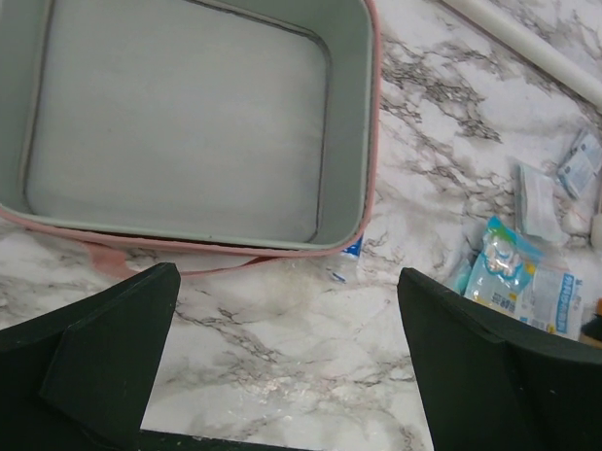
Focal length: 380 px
So how far away from us is the spot at pixel (382, 363) in this picture?
a. 612 mm
b. 233 mm
c. 378 mm
d. 144 mm
c
What depth does the camera see the spot at pixel (180, 14) at?
a. 657 mm
b. 931 mm
c. 327 mm
d. 463 mm
c
how much further is the spot at pixel (501, 304) than the spot at pixel (180, 168) from the cam
a. 157 mm
b. 91 mm
b
Of the spot at pixel (11, 311) and the spot at pixel (133, 377), which one is farther from the camera?
a. the spot at pixel (133, 377)
b. the spot at pixel (11, 311)
b
